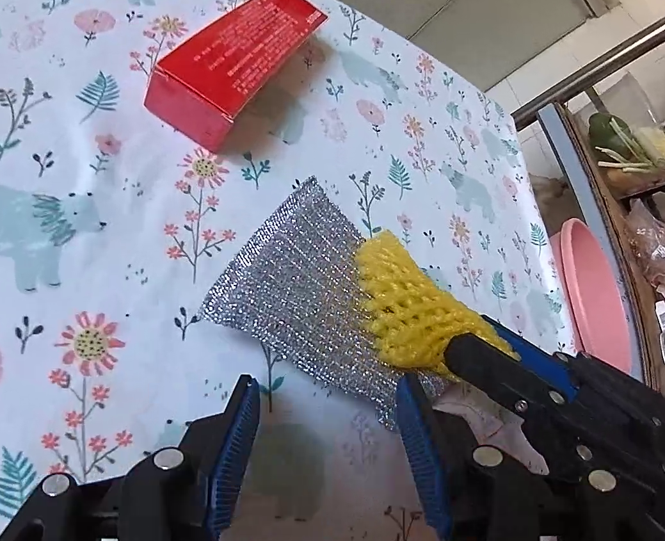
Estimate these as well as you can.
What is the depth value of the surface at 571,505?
approx. 62 mm

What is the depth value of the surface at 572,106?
approx. 617 mm

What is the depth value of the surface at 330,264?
approx. 161 mm

